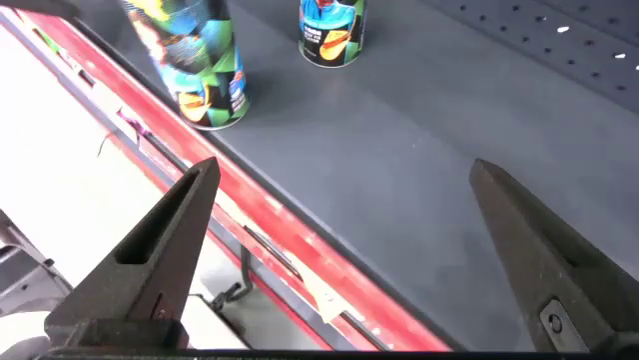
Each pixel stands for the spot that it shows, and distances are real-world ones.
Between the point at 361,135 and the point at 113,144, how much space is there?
1347mm

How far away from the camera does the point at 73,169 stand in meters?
1.288

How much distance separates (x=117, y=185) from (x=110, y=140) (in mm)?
209

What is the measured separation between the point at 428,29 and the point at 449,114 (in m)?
0.117

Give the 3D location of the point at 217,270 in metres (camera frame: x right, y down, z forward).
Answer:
(-0.345, 0.302, 1.106)

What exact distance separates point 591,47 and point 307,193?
30.0 centimetres

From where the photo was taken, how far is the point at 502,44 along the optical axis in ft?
1.172

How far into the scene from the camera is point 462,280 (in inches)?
9.36

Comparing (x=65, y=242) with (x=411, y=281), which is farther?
(x=65, y=242)

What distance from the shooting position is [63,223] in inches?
47.51

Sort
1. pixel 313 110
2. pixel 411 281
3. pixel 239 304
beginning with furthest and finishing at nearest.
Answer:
1. pixel 239 304
2. pixel 313 110
3. pixel 411 281

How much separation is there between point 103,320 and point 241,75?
23.1cm

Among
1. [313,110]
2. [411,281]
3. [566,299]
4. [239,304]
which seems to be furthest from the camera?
[239,304]

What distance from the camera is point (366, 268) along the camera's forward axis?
0.241 metres

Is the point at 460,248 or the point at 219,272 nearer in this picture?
the point at 460,248

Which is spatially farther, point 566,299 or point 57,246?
point 57,246

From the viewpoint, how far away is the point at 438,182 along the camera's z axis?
274 millimetres

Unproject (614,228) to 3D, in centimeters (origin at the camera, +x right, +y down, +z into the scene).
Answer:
(23.2, 3.8, 26.0)

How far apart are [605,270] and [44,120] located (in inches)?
71.10

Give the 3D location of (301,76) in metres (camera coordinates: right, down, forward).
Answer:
(-0.019, -0.103, 0.327)

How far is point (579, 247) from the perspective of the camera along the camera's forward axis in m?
0.083

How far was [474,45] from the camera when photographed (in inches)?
13.94

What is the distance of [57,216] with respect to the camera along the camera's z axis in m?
1.217
